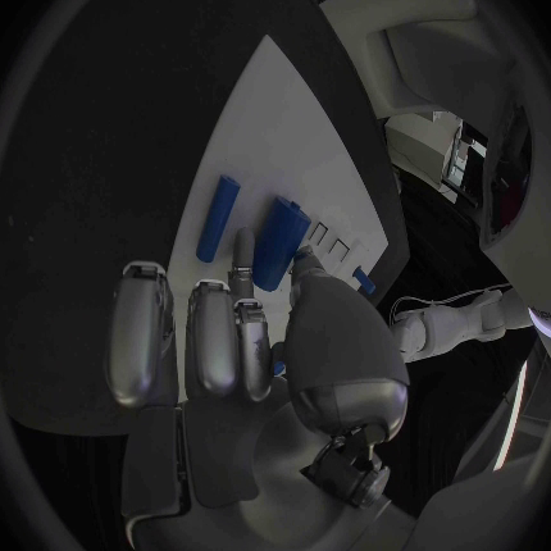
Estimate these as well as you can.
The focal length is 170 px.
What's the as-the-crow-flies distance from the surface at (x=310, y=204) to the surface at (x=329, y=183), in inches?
1.1 in.
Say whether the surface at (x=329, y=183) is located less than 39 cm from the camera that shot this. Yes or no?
Yes.
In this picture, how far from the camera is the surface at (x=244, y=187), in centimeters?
11.8 cm.
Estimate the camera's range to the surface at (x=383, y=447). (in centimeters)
64.1 cm.
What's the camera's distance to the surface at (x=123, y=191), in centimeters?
7.7 cm.
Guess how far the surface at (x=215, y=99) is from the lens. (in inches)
3.1 in.
